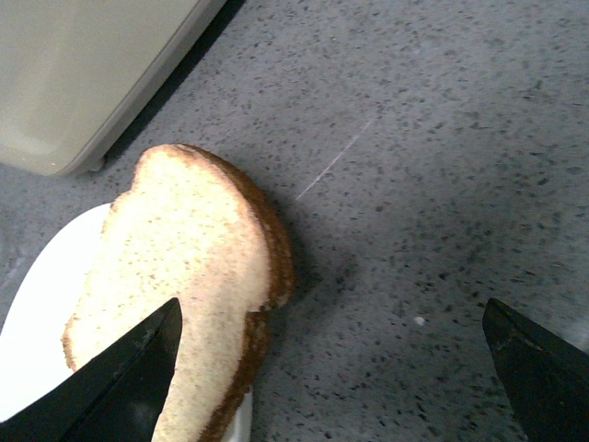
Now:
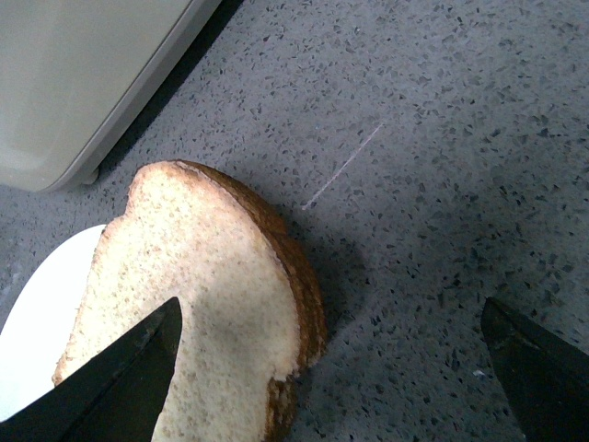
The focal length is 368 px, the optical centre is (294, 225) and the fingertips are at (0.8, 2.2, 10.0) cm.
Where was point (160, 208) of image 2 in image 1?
[161, 183]
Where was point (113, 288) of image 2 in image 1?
[119, 254]
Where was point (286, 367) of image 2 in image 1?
[259, 301]
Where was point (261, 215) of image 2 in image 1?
[245, 186]
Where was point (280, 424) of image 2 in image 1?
[255, 352]
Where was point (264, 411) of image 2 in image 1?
[241, 337]
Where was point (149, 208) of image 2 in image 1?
[152, 184]
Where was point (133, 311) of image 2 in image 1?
[136, 272]
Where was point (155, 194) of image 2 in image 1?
[158, 172]
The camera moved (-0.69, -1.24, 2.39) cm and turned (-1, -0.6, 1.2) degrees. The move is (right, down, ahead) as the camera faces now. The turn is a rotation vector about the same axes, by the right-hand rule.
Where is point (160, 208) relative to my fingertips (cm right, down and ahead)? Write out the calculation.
Match in image 1: (161, 183)
Lens distortion: small
Corrected for the turn = (161, 183) rotated by (1, 0.6, -1.2) degrees = (164, 179)
Parallax in y = 179 - 208 = -29 px
Pixels from centre = 179 - 225 = -46 px
Depth = (focal length * move down - pixels from centre * move ahead) / parallax = (368 * (-1.24) - (-46) * 2.39) / (-29) = (-456.32 - (-109.94)) / (-29) = -346.38 / (-29) = 11.9 cm
Right of the camera = (x - centre x) * depth / focal length = (160 - 294) * 11.9 / 368 = -4.3 cm
Down from the camera = (y - centre y) * depth / focal length = (208 - 225) * 11.9 / 368 = -0.5 cm
From the fingertips = (right, down, depth) - fingertips = (-4.3, -0.5, 11.9) - (0.8, 2.2, 10.0) = (-5.1, -2.7, 1.9) cm
Would the fingertips close on that exact spot? no
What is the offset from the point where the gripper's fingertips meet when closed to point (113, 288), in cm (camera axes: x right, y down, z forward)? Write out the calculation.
Match in image 1: (119, 254)
Lens distortion: small
Corrected for the turn = (119, 254) rotated by (1, 0.6, -1.2) degrees = (124, 251)
Parallax in y = 251 - 288 = -37 px
Pixels from centre = 251 - 225 = 26 px
Depth = (focal length * move down - pixels from centre * move ahead) / parallax = (368 * (-1.24) - 26 * 2.39) / (-37) = (-456.32 - 62.14) / (-37) = -518.46 / (-37) = 14.0 cm
Right of the camera = (x - centre x) * depth / focal length = (113 - 294) * 14.0 / 368 = -6.9 cm
Down from the camera = (y - centre y) * depth / focal length = (288 - 225) * 14.0 / 368 = 2.4 cm
From the fingertips = (right, down, depth) - fingertips = (-6.9, 2.4, 14.0) - (0.8, 2.2, 10.0) = (-7.7, 0.2, 4.0) cm
Would the fingertips close on that exact spot? no
